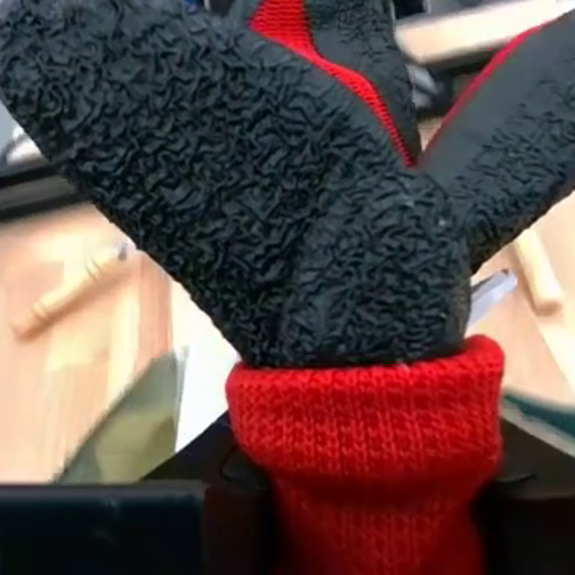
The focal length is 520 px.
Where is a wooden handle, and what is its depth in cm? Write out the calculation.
Position in the image: (51, 305)
Opposite edges: (16, 334), (122, 249)
Span in the image = √((122 − 16)² + (334 − 249)²) = 136 px
Actual span ≈ 10.3 cm
Depth = focal length × actual span ÷ span in the image = 520 × 10.3 ÷ 136 = 39.4 cm
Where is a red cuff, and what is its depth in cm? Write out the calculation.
Position in the image: (371, 438)
Opposite edges: (248, 455), (499, 455)
Span in the image = 499 − 248 = 251 px
Actual span ≈ 3.0 cm
Depth = focal length × actual span ÷ span in the image = 520 × 3.0 ÷ 251 = 6.2 cm
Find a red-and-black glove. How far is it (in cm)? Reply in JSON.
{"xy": [221, 125], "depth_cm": 6.0}
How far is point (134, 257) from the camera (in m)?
0.43
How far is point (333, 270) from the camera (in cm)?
6.1
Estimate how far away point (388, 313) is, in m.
0.06
